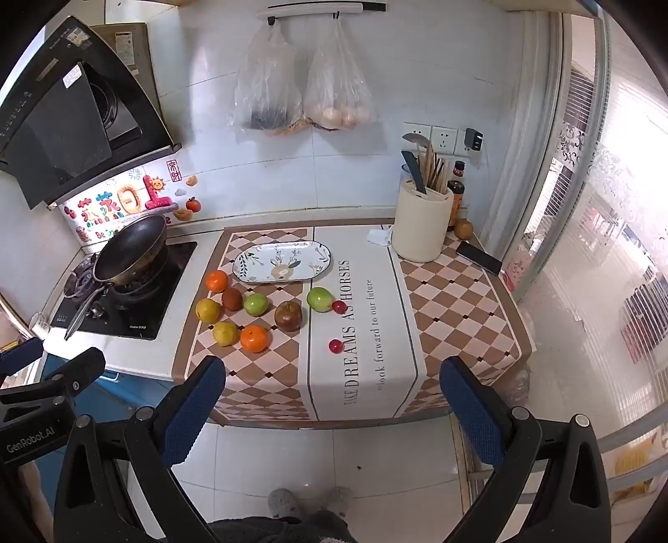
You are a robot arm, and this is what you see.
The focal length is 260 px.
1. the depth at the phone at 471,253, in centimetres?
~72.6 cm.
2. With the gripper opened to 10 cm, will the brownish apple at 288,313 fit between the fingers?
Yes.
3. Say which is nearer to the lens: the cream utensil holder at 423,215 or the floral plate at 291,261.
The cream utensil holder.
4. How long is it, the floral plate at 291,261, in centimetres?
~28.1 cm.
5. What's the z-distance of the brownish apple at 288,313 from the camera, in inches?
~21.8 in.
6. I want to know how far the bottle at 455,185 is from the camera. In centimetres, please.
~68.8 cm.
